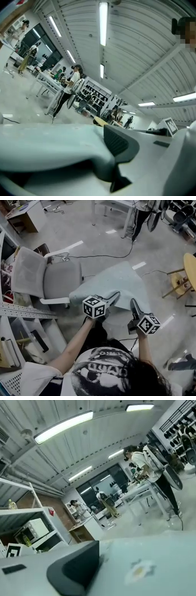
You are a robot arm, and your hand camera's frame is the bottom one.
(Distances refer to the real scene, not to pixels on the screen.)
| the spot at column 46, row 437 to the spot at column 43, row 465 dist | 4.6 ft. |
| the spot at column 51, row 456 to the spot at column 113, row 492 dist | 10.3 ft. |
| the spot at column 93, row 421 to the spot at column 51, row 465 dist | 6.2 ft. |
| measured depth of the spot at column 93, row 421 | 6.2 ft. |
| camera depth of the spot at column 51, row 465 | 8.7 ft. |
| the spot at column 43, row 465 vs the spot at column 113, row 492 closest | The spot at column 43, row 465. |
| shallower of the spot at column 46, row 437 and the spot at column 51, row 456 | The spot at column 46, row 437. |
